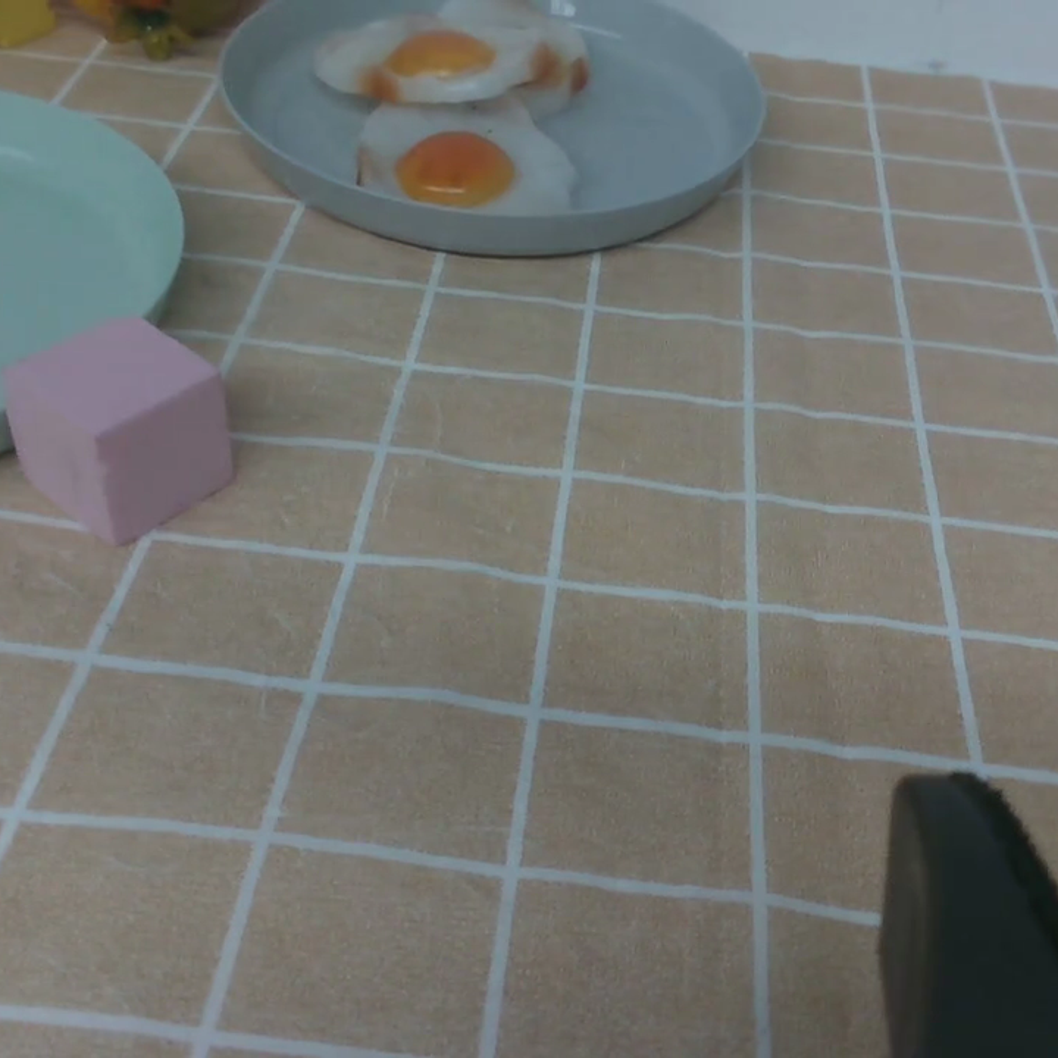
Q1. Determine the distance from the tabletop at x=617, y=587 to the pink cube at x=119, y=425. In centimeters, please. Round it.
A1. 12cm

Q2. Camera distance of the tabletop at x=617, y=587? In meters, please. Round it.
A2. 0.31m

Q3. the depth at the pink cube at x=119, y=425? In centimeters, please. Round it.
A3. 29cm

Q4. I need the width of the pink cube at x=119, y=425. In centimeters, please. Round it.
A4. 5cm

